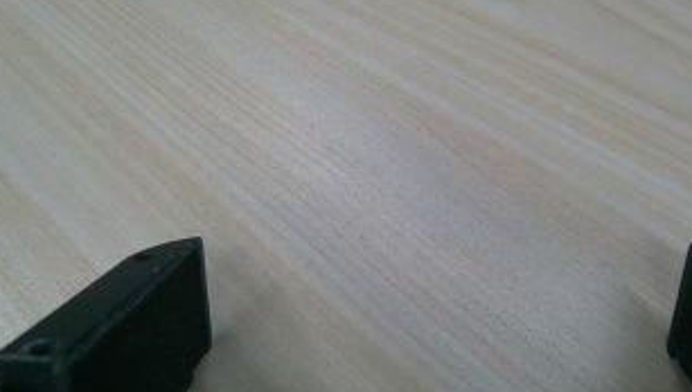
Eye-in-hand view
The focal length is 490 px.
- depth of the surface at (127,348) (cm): 6.2
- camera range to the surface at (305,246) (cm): 11.1
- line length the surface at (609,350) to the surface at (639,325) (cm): 0.9
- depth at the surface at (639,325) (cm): 9.6
